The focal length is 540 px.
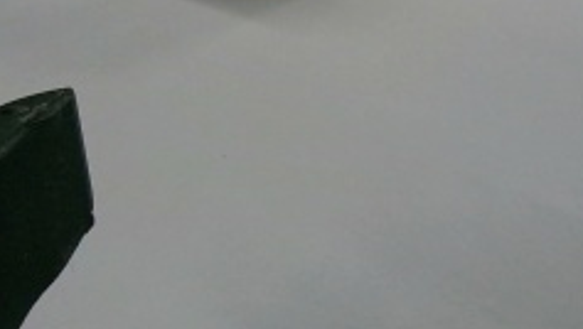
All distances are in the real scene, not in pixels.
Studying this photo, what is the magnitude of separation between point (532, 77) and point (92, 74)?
21.1 cm

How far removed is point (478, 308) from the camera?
5.92 inches

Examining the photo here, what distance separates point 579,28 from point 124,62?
0.233 meters

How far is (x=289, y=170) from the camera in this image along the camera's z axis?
0.660 feet

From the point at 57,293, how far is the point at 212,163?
0.069 meters

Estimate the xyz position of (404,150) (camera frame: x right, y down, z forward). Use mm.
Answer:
(43, -5, 203)

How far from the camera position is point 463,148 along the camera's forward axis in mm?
201

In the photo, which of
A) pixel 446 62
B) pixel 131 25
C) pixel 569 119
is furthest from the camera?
pixel 131 25

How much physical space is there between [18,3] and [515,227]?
0.333 meters

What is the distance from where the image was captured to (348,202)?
186mm

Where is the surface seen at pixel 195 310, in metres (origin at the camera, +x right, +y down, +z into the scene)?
(-0.028, 0.042, 0.160)

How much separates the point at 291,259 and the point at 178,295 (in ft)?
0.117

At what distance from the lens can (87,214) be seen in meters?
0.090

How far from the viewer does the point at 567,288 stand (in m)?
0.152

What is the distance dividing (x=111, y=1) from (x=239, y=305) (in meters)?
0.250

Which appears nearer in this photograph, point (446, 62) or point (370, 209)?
point (370, 209)

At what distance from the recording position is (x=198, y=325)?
0.513ft

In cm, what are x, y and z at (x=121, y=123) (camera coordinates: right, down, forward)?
(-7.4, -1.8, 23.5)

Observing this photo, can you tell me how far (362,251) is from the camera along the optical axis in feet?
0.557

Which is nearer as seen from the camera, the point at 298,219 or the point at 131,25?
the point at 298,219

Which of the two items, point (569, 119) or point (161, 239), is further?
point (569, 119)

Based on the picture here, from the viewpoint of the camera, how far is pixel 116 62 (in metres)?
0.277

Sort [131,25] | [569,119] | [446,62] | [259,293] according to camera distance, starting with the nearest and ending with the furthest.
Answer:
[259,293] → [569,119] → [446,62] → [131,25]
